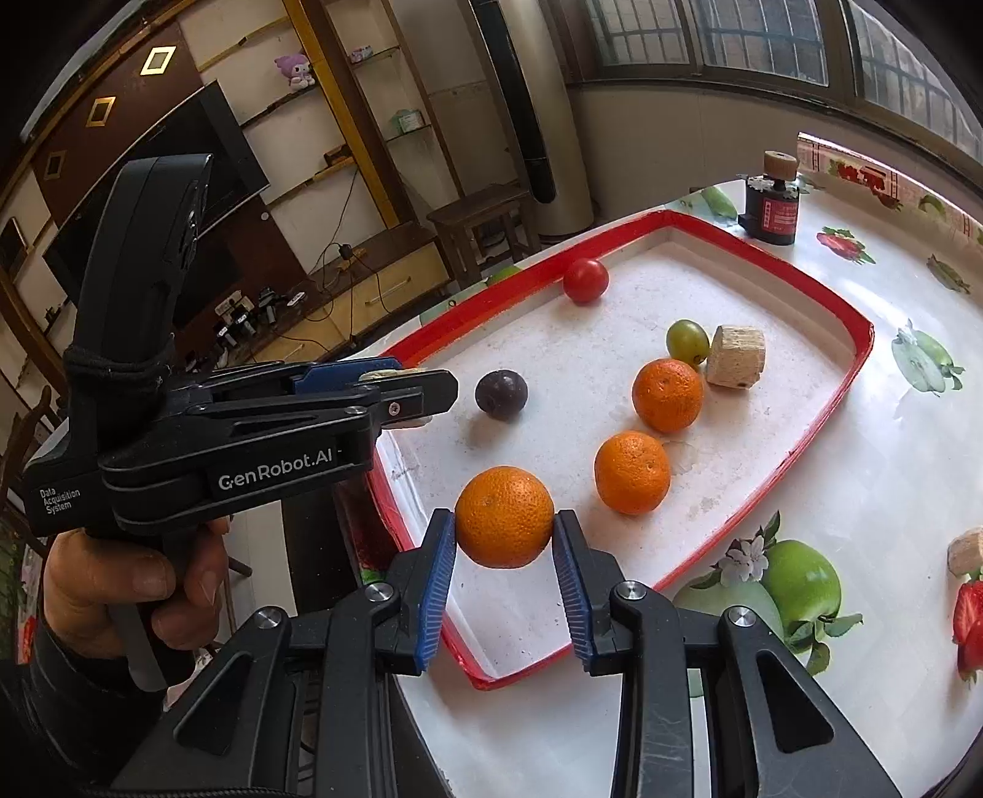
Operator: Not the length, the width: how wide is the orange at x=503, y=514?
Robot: About 0.031 m, judging by the image.
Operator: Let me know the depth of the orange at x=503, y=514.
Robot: 0.112 m or so.
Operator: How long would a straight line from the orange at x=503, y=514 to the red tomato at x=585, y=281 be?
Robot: Looks like 0.190 m.
